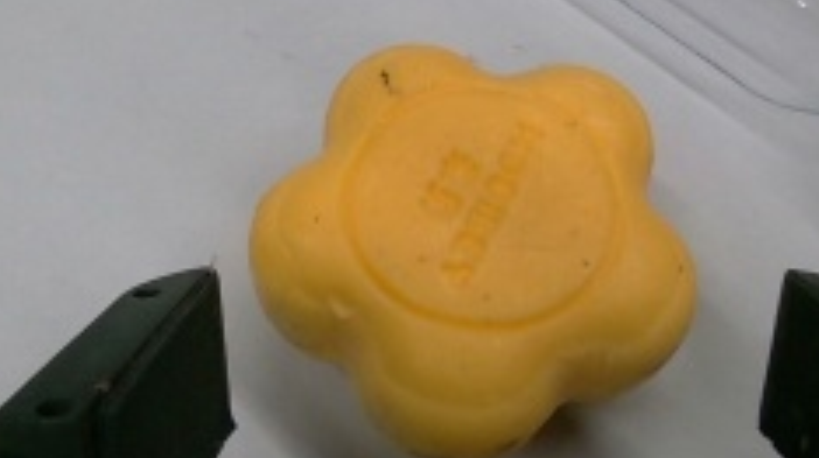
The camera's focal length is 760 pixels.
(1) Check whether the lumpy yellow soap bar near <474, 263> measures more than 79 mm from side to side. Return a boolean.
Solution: false
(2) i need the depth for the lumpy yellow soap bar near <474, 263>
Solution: 102 mm
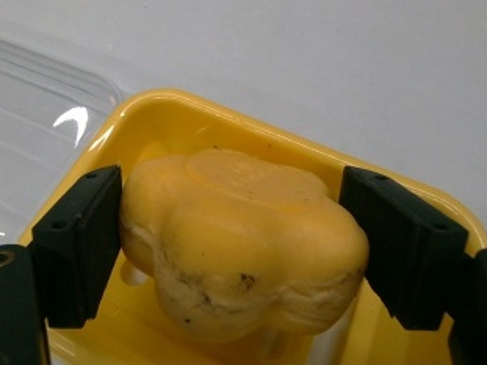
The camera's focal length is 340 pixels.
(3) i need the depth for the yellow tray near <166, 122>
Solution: 130 mm
